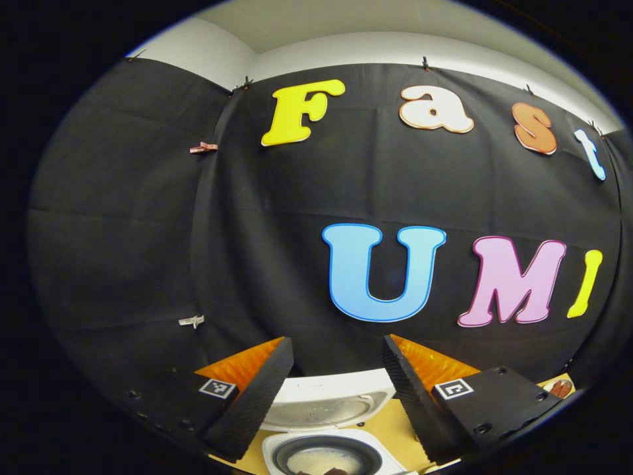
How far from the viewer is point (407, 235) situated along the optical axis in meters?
0.496

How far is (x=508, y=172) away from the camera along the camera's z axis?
1.215 ft

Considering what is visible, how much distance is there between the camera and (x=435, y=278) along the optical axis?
0.468m

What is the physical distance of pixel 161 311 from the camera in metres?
0.532

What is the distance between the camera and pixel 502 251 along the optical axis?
0.386m

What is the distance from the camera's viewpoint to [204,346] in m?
0.642

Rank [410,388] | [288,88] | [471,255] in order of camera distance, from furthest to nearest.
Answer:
1. [288,88]
2. [471,255]
3. [410,388]

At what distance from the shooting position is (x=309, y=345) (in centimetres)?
57.1

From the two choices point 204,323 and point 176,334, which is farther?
point 204,323

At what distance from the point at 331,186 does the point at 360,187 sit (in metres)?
0.082

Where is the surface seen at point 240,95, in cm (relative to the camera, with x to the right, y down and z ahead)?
(-36.1, -72.2, 69.6)

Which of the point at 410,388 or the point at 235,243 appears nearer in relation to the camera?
the point at 410,388

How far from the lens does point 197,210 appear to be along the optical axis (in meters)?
0.673

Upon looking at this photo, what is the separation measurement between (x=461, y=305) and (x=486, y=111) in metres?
0.670

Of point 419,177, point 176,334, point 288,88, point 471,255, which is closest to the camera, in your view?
point 471,255

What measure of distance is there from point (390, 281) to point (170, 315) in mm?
732

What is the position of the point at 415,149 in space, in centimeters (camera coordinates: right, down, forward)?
(26.3, -27.7, 48.5)

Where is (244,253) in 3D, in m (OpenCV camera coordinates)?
(-0.231, 0.055, 0.644)

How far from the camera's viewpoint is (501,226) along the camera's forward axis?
15.34 inches

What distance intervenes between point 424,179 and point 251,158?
1.821ft

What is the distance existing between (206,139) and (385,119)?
0.660 meters

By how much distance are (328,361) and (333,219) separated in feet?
1.633
